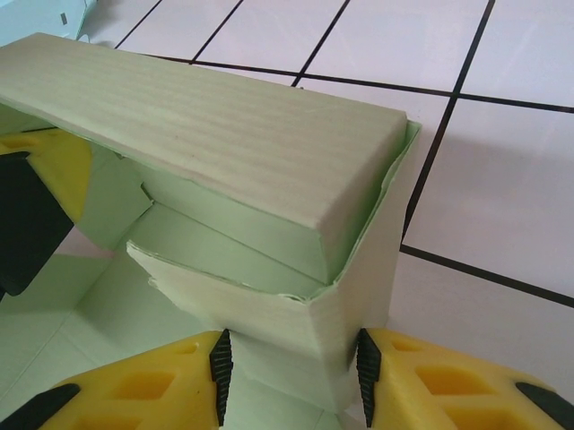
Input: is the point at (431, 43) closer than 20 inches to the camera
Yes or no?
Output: Yes
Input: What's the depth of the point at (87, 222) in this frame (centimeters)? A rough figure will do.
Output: 18 centimeters
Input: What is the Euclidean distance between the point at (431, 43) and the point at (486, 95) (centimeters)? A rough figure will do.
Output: 6 centimeters
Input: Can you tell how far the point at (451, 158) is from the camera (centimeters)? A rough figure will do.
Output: 18 centimeters
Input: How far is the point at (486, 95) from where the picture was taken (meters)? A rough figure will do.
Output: 0.19 meters
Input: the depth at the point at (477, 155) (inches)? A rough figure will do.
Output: 7 inches
